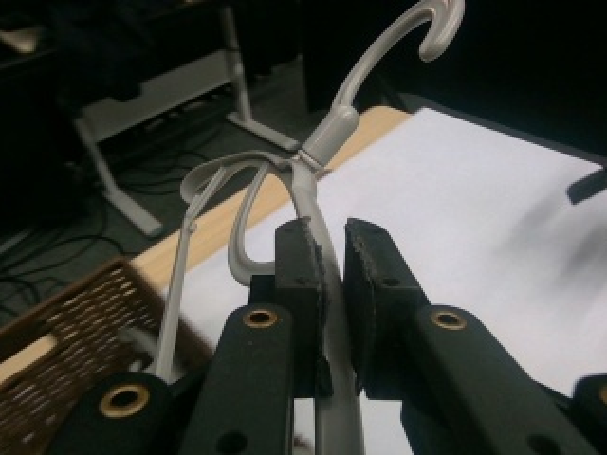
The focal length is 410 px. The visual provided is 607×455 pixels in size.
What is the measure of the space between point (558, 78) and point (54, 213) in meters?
1.614

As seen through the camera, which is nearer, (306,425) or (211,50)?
(306,425)

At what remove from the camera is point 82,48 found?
103.2cm

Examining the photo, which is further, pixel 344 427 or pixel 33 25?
pixel 33 25

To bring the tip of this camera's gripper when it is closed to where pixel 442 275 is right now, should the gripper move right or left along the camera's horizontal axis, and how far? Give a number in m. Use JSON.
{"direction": "right", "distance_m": 0.156}

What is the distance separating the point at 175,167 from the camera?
1920 mm

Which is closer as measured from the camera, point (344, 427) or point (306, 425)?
point (344, 427)

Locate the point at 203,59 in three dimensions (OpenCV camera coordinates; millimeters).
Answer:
(-458, -770, 1873)

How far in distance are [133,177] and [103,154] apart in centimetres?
30.3

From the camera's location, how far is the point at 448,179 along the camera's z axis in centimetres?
61.3

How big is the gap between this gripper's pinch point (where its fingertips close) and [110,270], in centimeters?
30.8

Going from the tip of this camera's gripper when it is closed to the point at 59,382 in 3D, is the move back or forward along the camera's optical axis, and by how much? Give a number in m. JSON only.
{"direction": "forward", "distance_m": 0.261}

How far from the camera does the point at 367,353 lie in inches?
3.14

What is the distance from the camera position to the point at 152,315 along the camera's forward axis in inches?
15.58

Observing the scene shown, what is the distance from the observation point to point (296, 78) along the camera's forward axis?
2.504 meters

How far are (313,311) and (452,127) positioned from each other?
70.7 centimetres

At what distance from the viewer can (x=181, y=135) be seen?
2134mm

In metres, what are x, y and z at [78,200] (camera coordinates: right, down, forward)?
(-0.841, -0.103, 1.512)

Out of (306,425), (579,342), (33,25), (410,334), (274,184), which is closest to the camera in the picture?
(410,334)

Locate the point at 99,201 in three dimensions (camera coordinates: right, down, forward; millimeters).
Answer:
(-900, -113, 1787)

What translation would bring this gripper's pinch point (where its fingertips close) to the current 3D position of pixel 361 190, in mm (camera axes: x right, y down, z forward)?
(78, -62, 497)

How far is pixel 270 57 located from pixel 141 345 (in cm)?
247.8

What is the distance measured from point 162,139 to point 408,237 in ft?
6.120

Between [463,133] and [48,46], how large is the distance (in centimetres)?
113.7

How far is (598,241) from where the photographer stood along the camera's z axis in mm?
504

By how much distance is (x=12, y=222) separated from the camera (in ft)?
4.746

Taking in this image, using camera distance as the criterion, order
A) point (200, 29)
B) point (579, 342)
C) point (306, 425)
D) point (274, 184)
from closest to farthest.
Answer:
point (306, 425)
point (579, 342)
point (274, 184)
point (200, 29)
